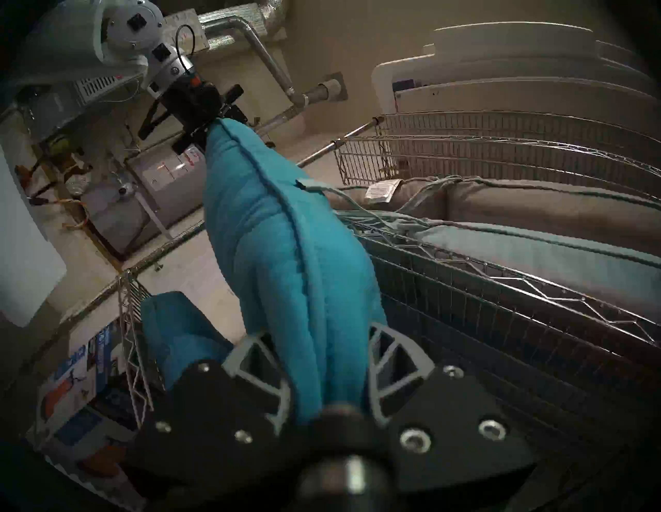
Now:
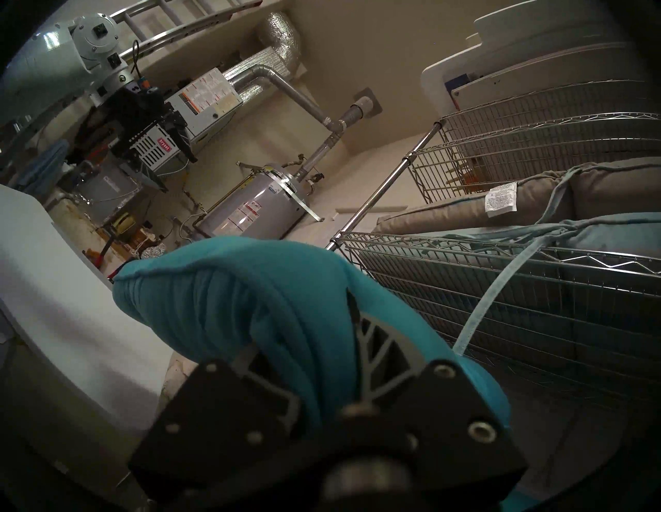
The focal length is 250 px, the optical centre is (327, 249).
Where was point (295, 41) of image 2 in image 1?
[282, 5]
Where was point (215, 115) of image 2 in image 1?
hidden
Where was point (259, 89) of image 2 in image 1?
[231, 40]
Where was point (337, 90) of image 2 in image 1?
[310, 64]
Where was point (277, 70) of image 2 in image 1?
[254, 26]
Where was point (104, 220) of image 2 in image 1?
[42, 137]
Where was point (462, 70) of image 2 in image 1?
[410, 76]
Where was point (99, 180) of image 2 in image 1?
[49, 96]
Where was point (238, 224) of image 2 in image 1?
[171, 171]
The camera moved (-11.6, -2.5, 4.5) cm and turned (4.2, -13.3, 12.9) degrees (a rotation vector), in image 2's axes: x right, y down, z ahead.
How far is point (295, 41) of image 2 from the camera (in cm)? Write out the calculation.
In image 1: (282, 5)
Lens distortion: too large to triangulate
Depth by eye ≈ 225.2 cm
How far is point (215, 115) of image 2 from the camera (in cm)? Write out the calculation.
In image 1: hidden, so can't triangulate
Depth by eye ≈ 181.0 cm
